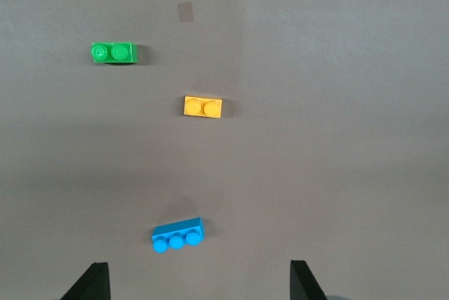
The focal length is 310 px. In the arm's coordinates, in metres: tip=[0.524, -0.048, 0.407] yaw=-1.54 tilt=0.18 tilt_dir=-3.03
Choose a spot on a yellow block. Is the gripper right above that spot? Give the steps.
Yellow block: at (202, 107)
Going straight down, the gripper lands at: (211, 125)
Error right in the picture ~ -0.013 m
Error up in the picture ~ 0.036 m
Picture right, in the arm's axes = (cos(yaw), sin(yaw)) = (cos(-1.54), sin(-1.54)) = (0.031, -1.000)
Picture up, in the arm's axes = (-sin(yaw), cos(yaw)) = (1.000, 0.031)
Move = error right * picture right + error up * picture up = -0.013 * (0.031, -1.000) + 0.036 * (1.000, 0.031) = (0.036, 0.014) m
Target = tip + move = (0.524, -0.048) + (0.036, 0.014) = (0.560, -0.034) m
Distance to move = sqrt(0.036**2 + 0.014**2) = 0.039 m
Lined up (within 0.02 m)? 0.039 >= 0.02, so no
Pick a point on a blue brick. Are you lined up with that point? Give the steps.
Blue brick: at (178, 237)
Going straight down, the gripper lands at: (211, 125)
Error right in the picture ~ -0.066 m
Error up in the picture ~ -0.200 m
Picture right, in the arm's axes = (cos(yaw), sin(yaw)) = (cos(-1.54), sin(-1.54)) = (0.031, -1.000)
Picture up, in the arm's axes = (-sin(yaw), cos(yaw)) = (1.000, 0.031)
Move = error right * picture right + error up * picture up = -0.066 * (0.031, -1.000) + (-0.200) * (1.000, 0.031) = (-0.202, 0.060) m
Target = tip + move = (0.524, -0.048) + (-0.202, 0.060) = (0.322, 0.012) m
Distance to move = sqrt((-0.202)**2 + 0.060**2) = 0.211 m
Lined up (within 0.02 m)? 0.211 >= 0.02, so no
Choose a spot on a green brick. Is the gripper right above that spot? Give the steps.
Green brick: at (113, 53)
Going straight down, the gripper lands at: (211, 125)
Error right in the picture ~ -0.150 m
Error up in the picture ~ 0.128 m
Picture right, in the arm's axes = (cos(yaw), sin(yaw)) = (cos(-1.54), sin(-1.54)) = (0.031, -1.000)
Picture up, in the arm's axes = (-sin(yaw), cos(yaw)) = (1.000, 0.031)
Move = error right * picture right + error up * picture up = -0.150 * (0.031, -1.000) + 0.128 * (1.000, 0.031) = (0.123, 0.154) m
Target = tip + move = (0.524, -0.048) + (0.123, 0.154) = (0.647, 0.106) m
Distance to move = sqrt(0.123**2 + 0.154**2) = 0.197 m
Lined up (within 0.02 m)? 0.197 >= 0.02, so no
